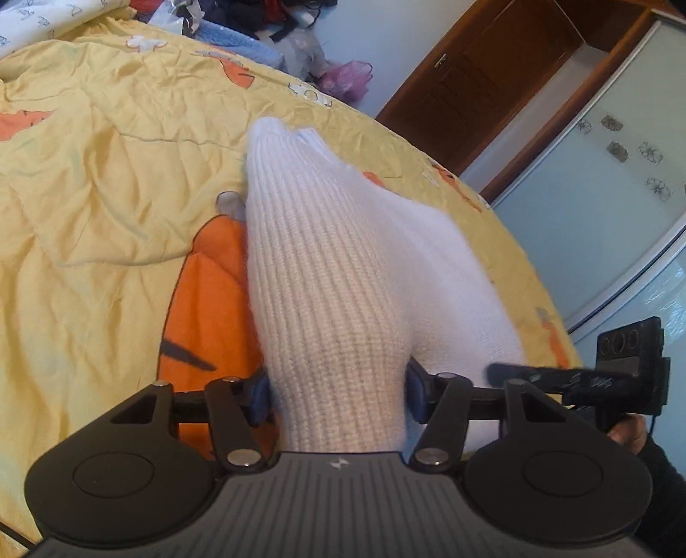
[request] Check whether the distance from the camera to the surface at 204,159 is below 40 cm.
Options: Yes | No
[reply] Yes
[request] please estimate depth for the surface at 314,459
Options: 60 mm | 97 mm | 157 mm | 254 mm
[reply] 60 mm
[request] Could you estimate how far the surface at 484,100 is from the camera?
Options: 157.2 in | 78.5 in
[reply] 78.5 in
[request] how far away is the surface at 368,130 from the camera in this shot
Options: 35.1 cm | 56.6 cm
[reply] 56.6 cm
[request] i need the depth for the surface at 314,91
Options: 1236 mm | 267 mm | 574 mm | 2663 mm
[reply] 574 mm
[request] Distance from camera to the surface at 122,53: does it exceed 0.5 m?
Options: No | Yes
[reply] No
